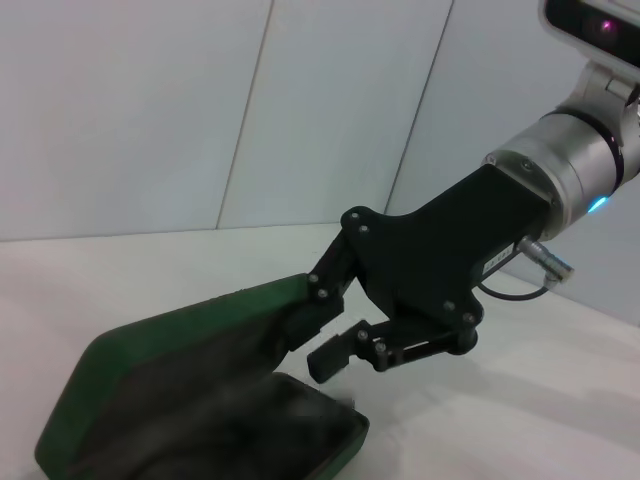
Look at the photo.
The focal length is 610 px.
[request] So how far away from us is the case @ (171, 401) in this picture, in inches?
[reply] It's about 10.1 inches away.
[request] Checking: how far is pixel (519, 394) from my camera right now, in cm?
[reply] Looks like 46.9 centimetres.
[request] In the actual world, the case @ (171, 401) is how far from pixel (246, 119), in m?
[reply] The distance is about 0.407 metres.
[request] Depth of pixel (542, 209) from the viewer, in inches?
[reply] About 12.3 inches from the camera.
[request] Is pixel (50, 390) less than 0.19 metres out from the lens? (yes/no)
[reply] no
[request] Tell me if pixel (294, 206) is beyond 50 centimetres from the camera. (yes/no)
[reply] yes
